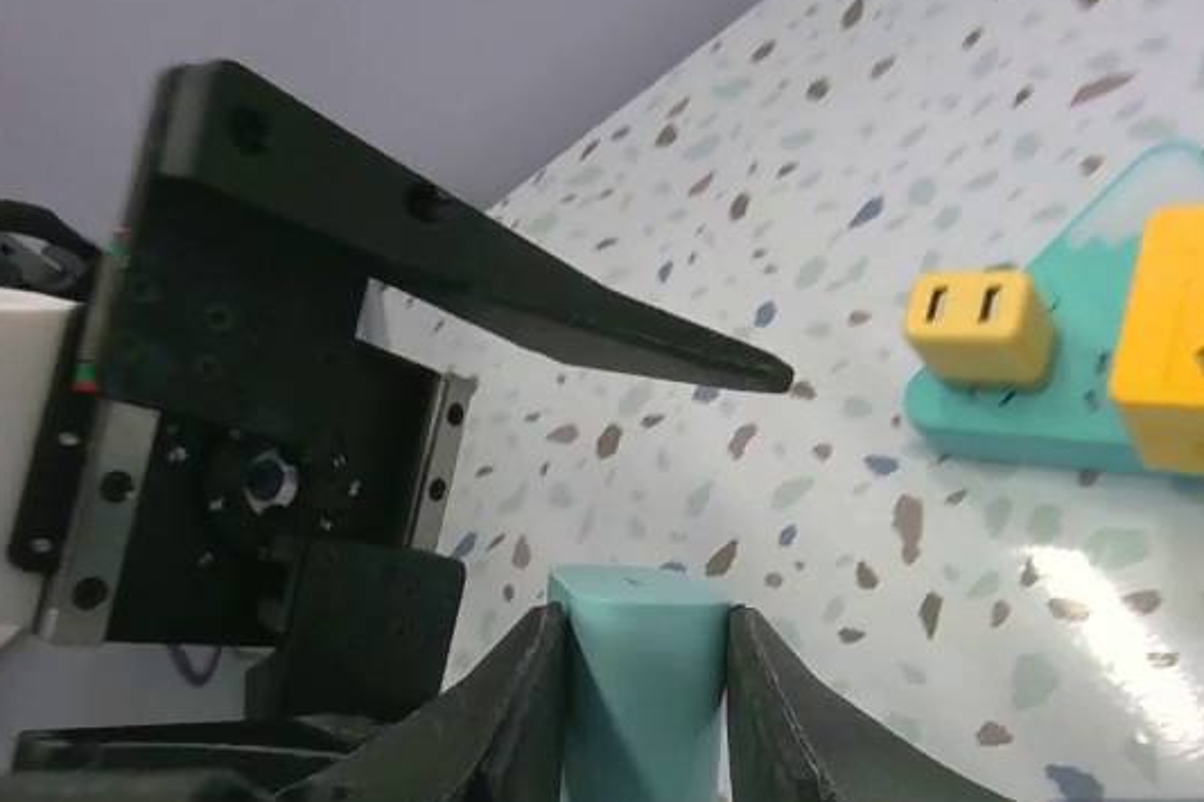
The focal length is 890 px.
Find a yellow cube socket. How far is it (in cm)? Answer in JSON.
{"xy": [981, 326], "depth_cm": 28.3}
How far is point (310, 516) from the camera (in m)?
0.204
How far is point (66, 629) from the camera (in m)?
0.162
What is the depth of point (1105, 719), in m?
0.280
